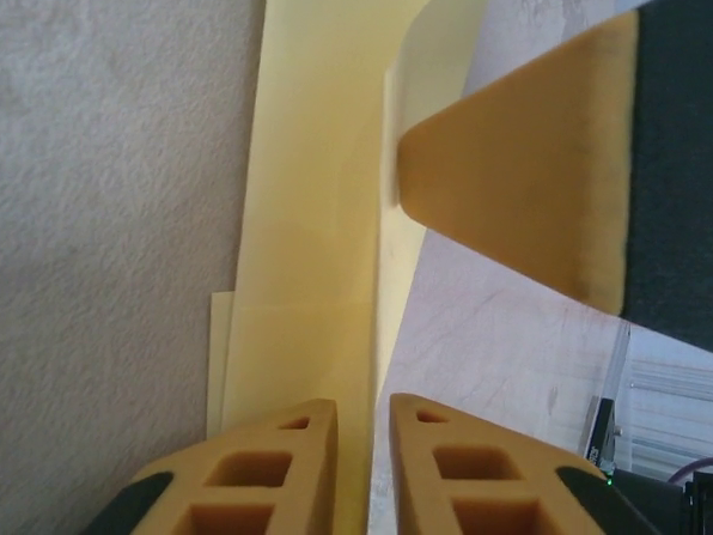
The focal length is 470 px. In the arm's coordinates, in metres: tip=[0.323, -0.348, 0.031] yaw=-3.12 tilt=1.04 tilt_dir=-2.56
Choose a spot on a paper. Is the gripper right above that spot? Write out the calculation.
Paper: at (312, 199)
Where the gripper would land: (305, 401)
Offset right in the picture ≈ -0.003 m
Offset up in the picture ≈ 0.044 m
Picture right, in the arm's axes = (cos(yaw), sin(yaw)) = (cos(-3.12), sin(-3.12)) = (-1.000, -0.022)
Picture up, in the arm's axes = (-sin(yaw), cos(yaw)) = (0.022, -1.000)
Move = offset right × picture right + offset up × picture up = -0.003 × (-1.000, -0.022) + 0.044 × (0.022, -1.000) = (0.004, -0.044) m
Target = tip + move = (0.323, -0.348) + (0.004, -0.044) = (0.327, -0.392) m
Distance to move = √(0.004² + (-0.044)²) = 0.044 m
Lined up (within 0.02 m)? 0.044 ≥ 0.02, so no
